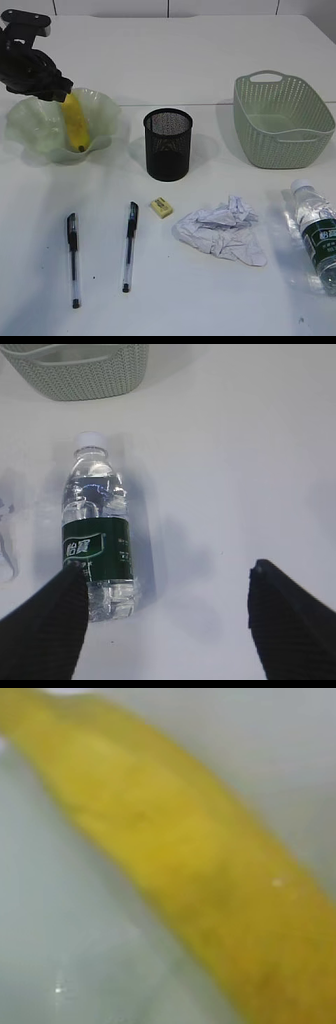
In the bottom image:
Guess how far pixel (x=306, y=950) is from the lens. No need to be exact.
about 19 cm
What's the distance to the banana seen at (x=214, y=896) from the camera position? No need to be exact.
about 20 cm
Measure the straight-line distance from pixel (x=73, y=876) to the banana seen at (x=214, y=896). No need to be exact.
about 5 cm
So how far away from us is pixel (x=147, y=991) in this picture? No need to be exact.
about 24 cm
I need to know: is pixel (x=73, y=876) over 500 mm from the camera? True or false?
false
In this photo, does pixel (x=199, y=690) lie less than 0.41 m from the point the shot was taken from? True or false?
true
